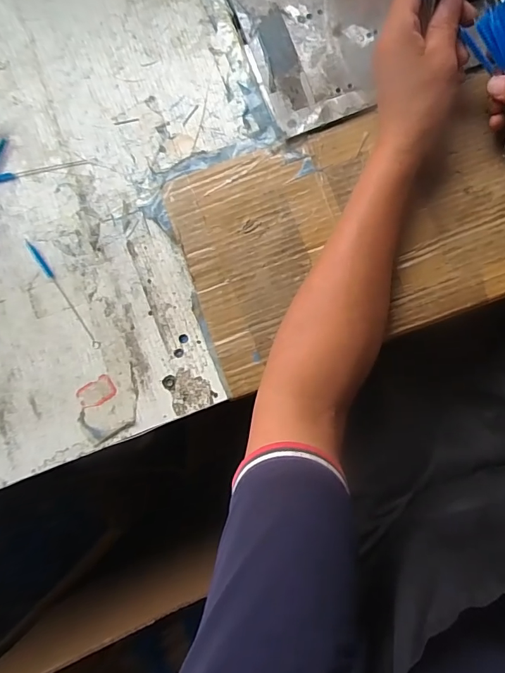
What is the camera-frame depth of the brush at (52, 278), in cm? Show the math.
Opposite edges: (26, 240), (99, 345)
Real size across the line of sight ~ 12.6 cm
Size in the image = sqrt((99 - 26)**2 + (345 - 240)**2) = 128 px
Focal length ~ 410 px
Distance = focal length * real size / size in the image = 410 * 12.6 / 128 = 40.4 cm
